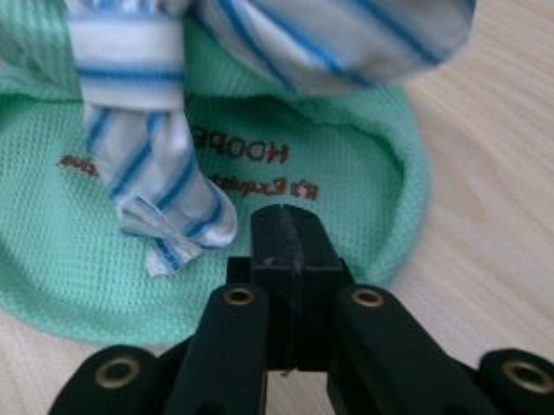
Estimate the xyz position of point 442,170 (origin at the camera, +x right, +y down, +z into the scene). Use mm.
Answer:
(62, -14, 147)

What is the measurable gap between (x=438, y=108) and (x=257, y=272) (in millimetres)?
122

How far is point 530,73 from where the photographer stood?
0.168 meters

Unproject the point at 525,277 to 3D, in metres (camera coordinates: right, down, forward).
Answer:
(0.081, 0.023, 0.131)

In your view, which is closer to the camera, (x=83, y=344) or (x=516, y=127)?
(x=83, y=344)

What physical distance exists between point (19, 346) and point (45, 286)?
20mm

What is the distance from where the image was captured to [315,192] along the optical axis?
14.0 centimetres

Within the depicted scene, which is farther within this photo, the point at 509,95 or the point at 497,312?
the point at 509,95

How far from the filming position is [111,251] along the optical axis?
0.128m

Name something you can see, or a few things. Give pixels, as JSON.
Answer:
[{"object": "green mesh cloth", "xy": [33, 215]}]

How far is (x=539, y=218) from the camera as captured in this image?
0.140m

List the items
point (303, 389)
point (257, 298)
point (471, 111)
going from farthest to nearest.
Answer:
point (471, 111), point (303, 389), point (257, 298)

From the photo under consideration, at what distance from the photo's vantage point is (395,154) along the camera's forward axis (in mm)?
146

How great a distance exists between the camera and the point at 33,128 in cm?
14.9

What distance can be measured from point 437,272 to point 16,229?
0.492 ft

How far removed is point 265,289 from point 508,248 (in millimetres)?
101

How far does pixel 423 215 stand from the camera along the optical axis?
5.45 inches

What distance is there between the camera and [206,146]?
147 millimetres
